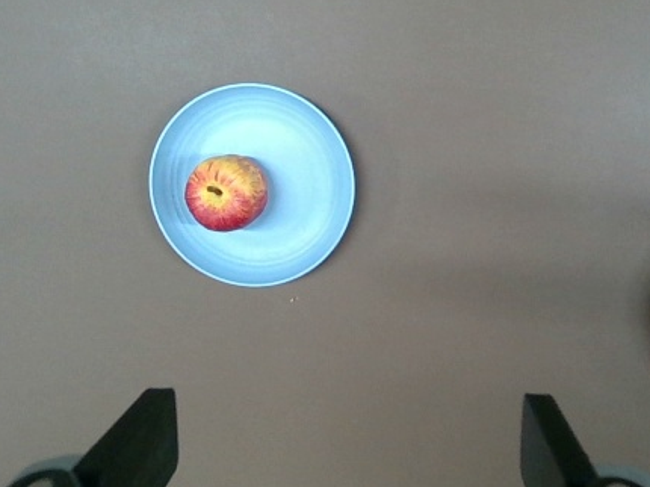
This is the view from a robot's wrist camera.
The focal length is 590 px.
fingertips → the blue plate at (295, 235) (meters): 0.437
